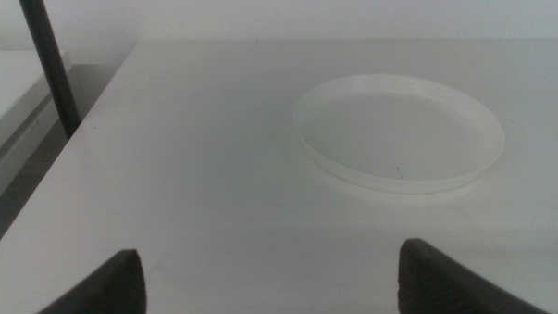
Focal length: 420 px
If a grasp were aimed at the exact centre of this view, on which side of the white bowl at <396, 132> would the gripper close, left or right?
left

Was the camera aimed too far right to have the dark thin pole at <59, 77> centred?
yes

